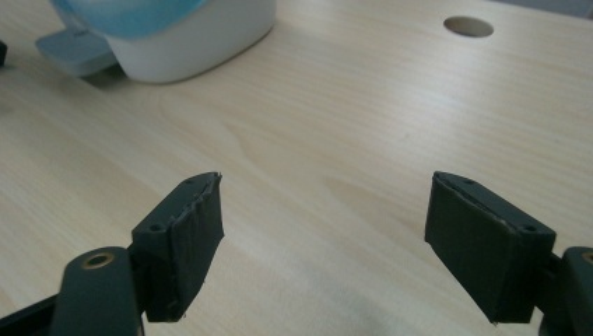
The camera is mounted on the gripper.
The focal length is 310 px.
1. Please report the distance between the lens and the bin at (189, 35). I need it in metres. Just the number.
0.237
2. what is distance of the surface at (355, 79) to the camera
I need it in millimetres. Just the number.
258
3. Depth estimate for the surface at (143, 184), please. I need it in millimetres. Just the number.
188
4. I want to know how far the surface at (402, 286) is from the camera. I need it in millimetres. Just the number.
147
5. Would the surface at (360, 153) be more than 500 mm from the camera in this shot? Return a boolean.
False
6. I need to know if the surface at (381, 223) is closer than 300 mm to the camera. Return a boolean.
True
